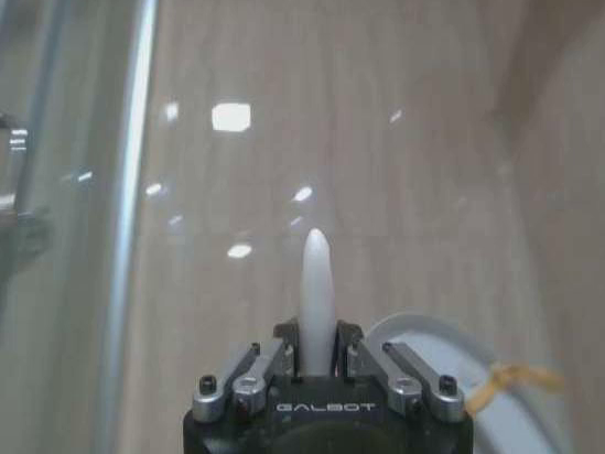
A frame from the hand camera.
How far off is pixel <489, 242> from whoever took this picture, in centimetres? 100.9 cm
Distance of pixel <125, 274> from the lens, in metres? 0.838 m
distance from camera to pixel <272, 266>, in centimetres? 90.6 cm
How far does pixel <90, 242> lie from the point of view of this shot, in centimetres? 80.5 cm
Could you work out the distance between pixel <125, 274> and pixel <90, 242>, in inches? 3.6 in
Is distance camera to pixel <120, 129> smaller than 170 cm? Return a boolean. True
